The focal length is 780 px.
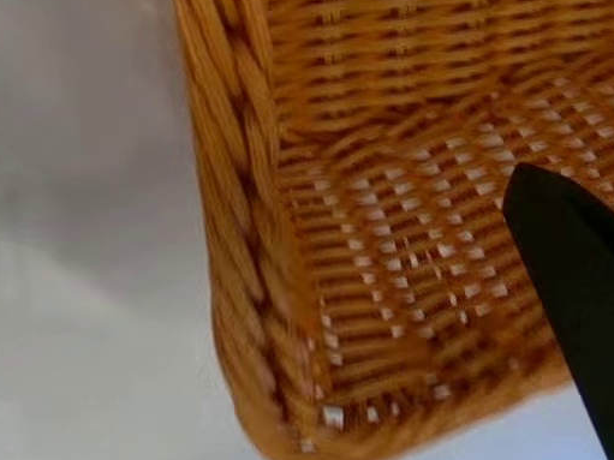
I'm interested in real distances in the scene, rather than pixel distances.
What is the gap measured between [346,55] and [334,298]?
6.2 cm

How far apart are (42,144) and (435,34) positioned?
0.106 meters

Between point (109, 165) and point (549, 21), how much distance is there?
128mm

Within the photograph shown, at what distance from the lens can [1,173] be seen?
0.185 meters

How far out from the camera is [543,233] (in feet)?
0.391

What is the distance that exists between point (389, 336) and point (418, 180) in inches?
1.82

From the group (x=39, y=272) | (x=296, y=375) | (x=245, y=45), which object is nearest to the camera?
(x=245, y=45)

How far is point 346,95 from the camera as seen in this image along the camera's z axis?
20.7 cm

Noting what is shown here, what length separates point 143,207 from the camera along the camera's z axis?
0.211 m

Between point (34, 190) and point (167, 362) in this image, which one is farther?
point (167, 362)

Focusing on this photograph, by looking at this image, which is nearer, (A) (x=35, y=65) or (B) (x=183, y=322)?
(A) (x=35, y=65)

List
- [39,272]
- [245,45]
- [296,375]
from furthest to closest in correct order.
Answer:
[39,272] → [296,375] → [245,45]

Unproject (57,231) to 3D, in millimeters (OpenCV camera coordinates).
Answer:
(-67, 0, 201)

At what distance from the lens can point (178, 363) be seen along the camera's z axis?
0.817ft

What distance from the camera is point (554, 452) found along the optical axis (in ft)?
1.298

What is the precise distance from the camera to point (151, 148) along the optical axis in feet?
0.662

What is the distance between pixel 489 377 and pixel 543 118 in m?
0.081

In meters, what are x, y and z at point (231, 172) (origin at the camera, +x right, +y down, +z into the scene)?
(-0.015, -0.011, 0.145)

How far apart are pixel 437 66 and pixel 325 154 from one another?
0.129 feet

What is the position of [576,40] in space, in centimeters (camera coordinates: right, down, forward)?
(7.6, -5.5, 24.0)

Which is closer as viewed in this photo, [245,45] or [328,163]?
[245,45]

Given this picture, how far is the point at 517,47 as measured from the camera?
231 mm

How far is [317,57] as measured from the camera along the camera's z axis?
0.195 metres
